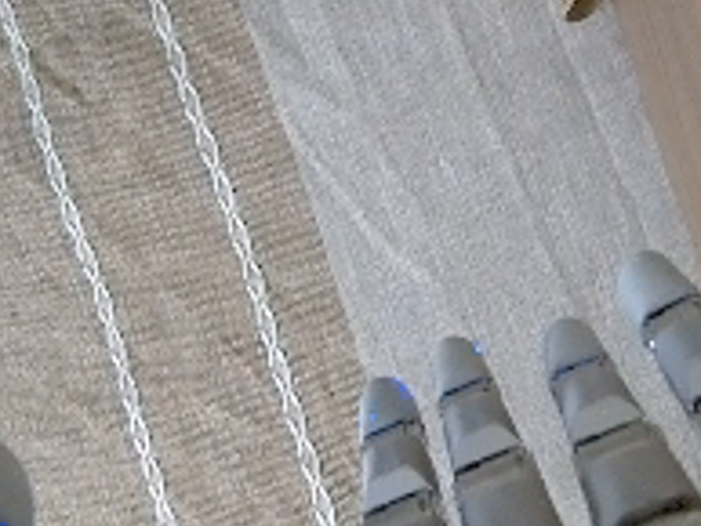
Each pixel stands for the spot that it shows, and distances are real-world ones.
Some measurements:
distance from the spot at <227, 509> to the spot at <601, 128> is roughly 0.34 metres
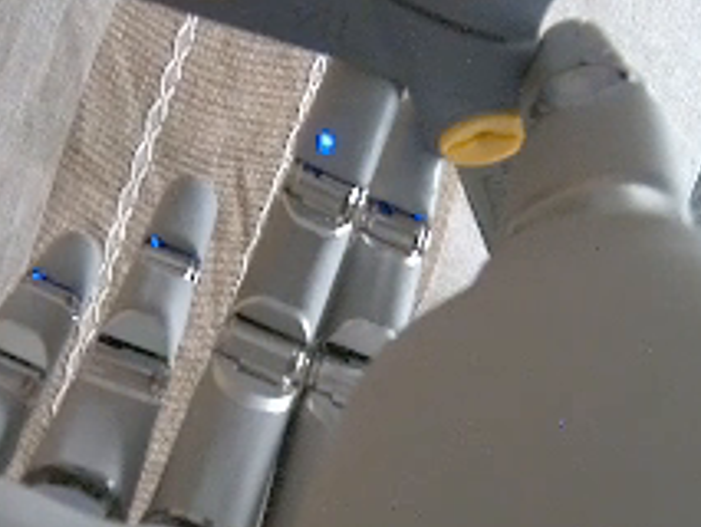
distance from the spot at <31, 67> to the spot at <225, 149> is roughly 0.15 metres
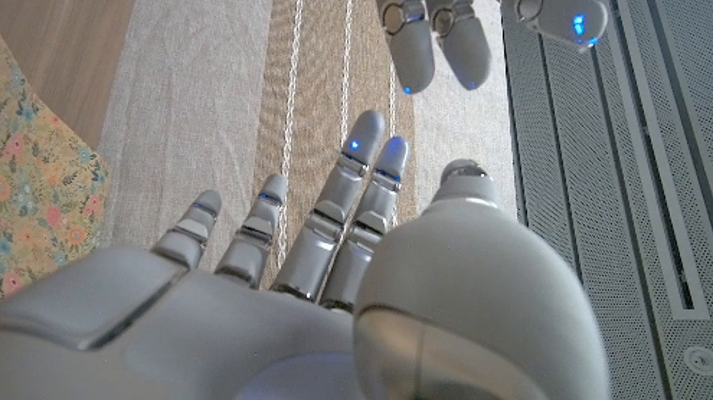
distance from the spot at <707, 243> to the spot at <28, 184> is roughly 1.52 metres
